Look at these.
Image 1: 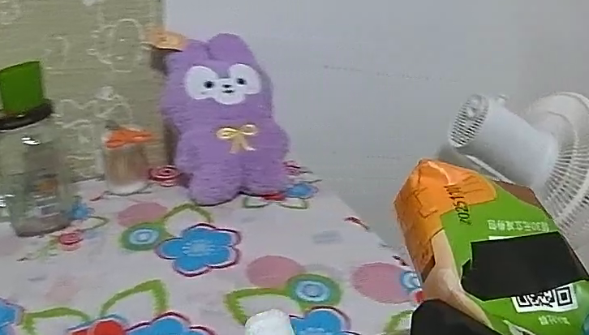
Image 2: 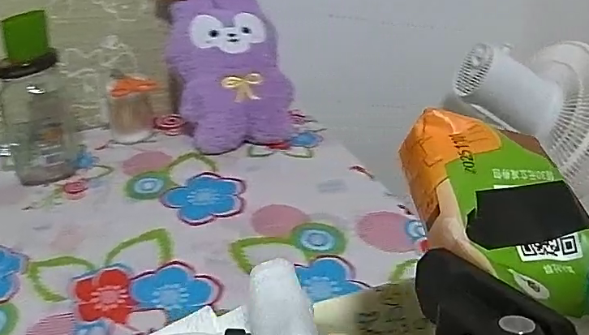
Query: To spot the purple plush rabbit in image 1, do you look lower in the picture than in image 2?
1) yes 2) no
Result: 1) yes
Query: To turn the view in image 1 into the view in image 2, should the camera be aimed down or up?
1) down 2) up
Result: 1) down
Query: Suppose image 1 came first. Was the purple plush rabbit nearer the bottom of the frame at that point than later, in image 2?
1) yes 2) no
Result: 1) yes
